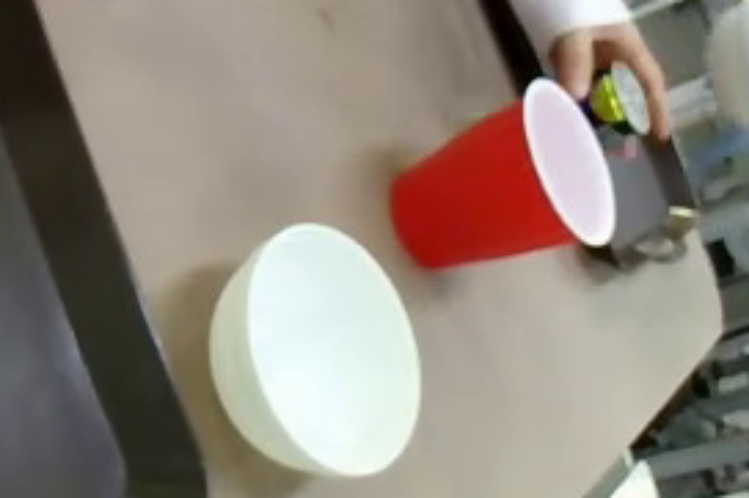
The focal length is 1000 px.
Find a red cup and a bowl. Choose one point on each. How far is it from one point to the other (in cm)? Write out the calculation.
Red cup: pixel (516, 185), depth ≈ 52.3 cm
Bowl: pixel (312, 350), depth ≈ 43.1 cm
Offset in the image plane ≈ 13.7 cm
Depth offset = 52.3 − 43.1 = 9.2 cm
Distance = √(offset in the image plane² + depth offset²) = √(13.7² + 9.2²) = 16.5 cm
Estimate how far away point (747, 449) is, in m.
2.510
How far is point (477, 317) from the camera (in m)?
0.637
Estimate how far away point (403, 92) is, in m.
0.641
